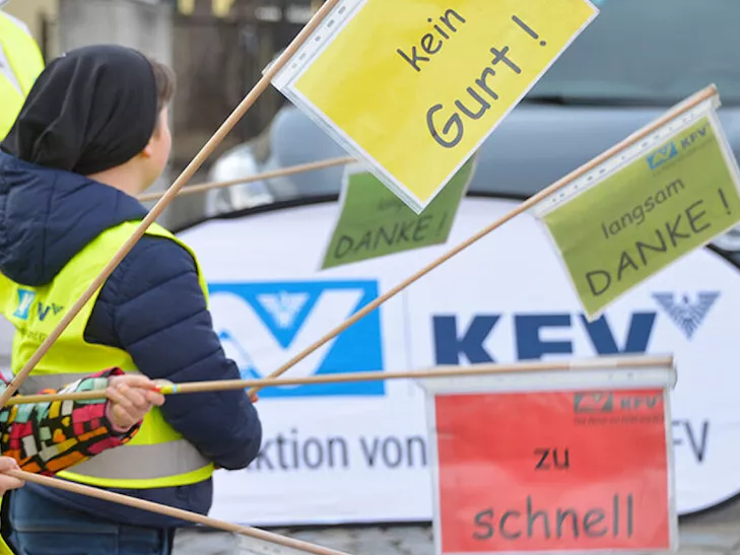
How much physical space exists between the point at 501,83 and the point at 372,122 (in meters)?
0.21

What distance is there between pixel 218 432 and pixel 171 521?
0.58 ft

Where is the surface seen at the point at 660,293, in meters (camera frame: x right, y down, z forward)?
(0.87, 0.05, 11.07)

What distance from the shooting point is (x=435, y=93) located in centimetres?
541

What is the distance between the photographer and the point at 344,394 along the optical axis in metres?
11.0

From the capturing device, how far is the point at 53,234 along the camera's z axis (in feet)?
21.3

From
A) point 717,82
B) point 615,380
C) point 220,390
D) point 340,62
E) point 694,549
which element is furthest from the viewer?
point 717,82

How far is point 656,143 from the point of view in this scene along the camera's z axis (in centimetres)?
704

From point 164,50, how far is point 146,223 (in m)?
22.7

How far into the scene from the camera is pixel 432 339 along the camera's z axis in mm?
11062

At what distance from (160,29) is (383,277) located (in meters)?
16.4

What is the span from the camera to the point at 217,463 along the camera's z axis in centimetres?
656

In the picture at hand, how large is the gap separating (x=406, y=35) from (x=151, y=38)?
2163cm

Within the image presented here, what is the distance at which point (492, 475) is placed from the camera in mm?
7541

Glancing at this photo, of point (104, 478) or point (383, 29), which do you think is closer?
point (383, 29)

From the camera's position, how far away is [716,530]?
10.8m

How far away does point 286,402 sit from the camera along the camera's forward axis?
36.3 feet

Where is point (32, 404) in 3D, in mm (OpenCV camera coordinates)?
(-544, 205, 5930)

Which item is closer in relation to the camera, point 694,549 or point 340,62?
point 340,62

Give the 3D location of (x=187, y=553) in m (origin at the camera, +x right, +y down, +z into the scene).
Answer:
(-0.53, 0.80, 10.61)

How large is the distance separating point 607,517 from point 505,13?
228cm

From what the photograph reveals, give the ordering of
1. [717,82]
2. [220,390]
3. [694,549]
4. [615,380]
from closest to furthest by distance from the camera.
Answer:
[220,390]
[615,380]
[694,549]
[717,82]

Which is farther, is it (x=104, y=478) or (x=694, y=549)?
(x=694, y=549)
